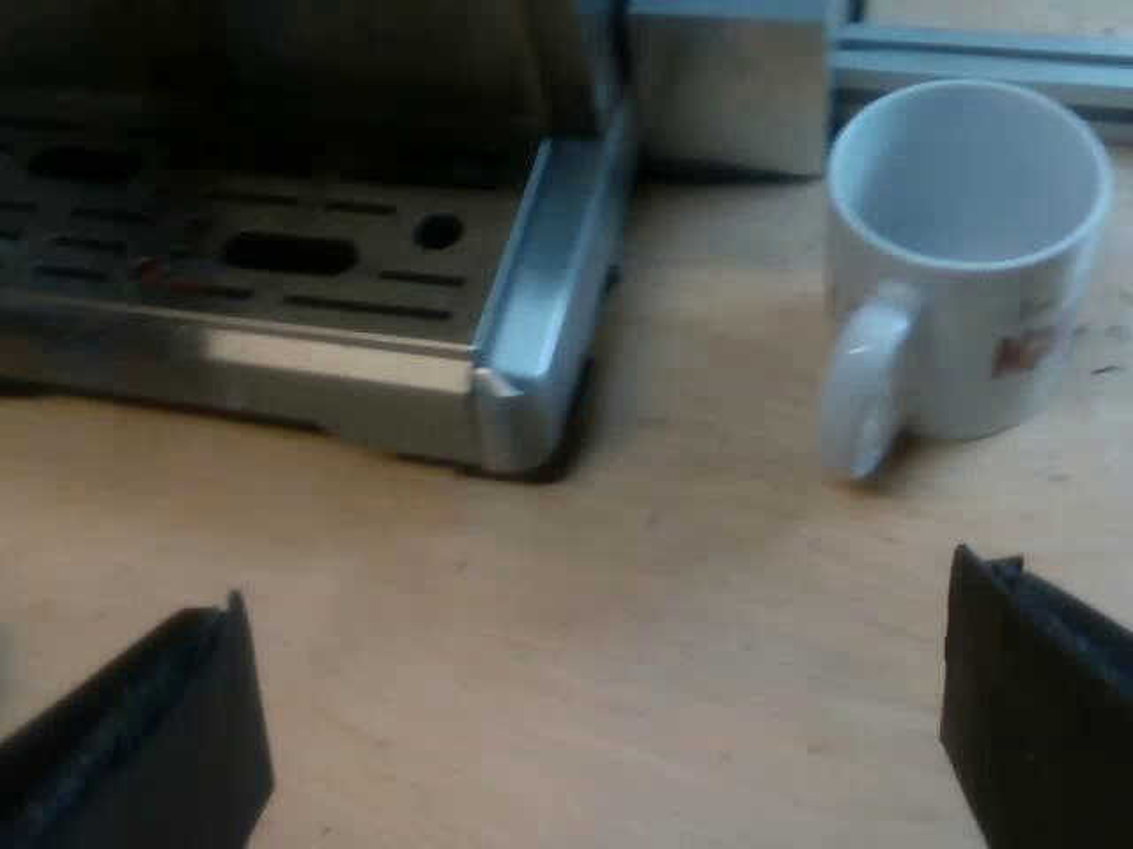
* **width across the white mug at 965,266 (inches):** 3
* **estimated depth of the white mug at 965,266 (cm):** 30
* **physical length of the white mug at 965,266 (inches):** 5
